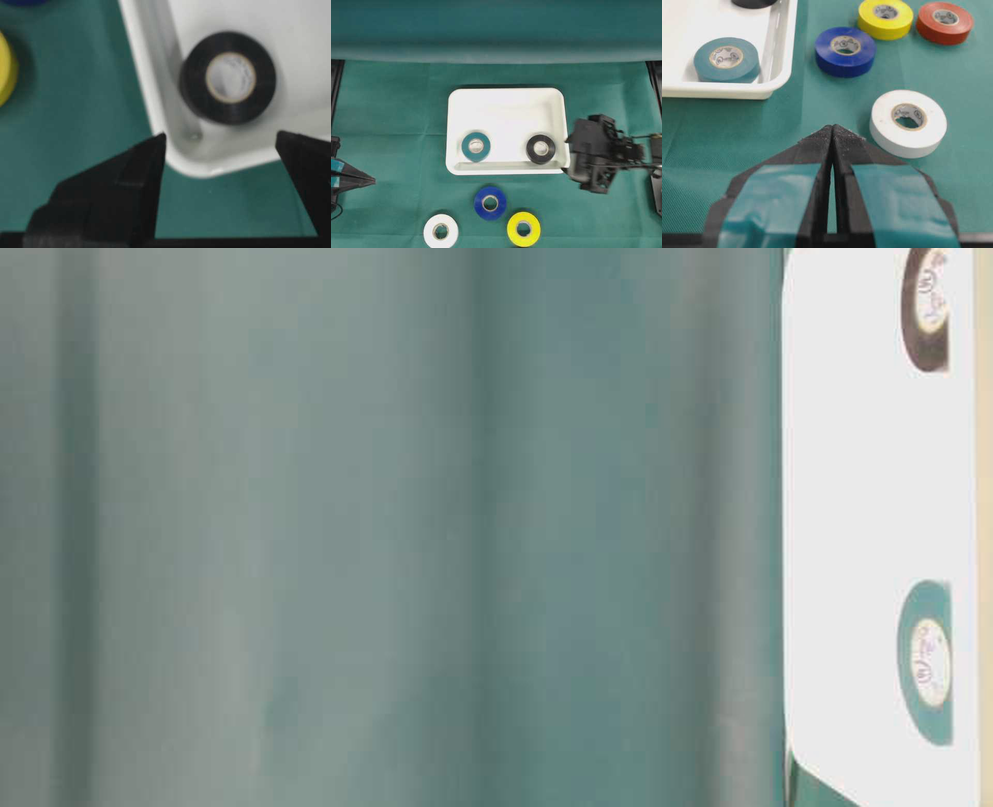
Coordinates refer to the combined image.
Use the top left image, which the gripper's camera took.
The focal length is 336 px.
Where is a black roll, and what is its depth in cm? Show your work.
Position in the image: (227, 77)
Endpoints: (183, 64), (273, 91)
Apparent size = sqrt((273 - 183)^2 + (91 - 64)^2) = 94 px
Physical size ≈ 7.2 cm
Distance = focal length * physical size / apparent size = 336 * 7.2 / 94 = 25.7 cm
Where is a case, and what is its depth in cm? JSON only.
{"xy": [150, 77], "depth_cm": 21.9}
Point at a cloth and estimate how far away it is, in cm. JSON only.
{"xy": [78, 103], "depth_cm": 25.6}
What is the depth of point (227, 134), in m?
0.265
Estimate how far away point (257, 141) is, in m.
0.248
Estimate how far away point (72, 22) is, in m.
0.258
